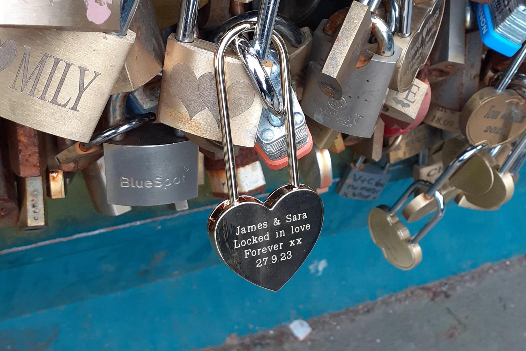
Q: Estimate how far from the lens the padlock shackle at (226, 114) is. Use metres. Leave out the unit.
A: 0.204
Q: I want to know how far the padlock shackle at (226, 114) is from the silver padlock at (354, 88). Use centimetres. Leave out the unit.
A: 6.7
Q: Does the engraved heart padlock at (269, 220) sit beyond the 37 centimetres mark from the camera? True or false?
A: False.
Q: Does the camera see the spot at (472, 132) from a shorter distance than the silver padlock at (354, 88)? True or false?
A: False.
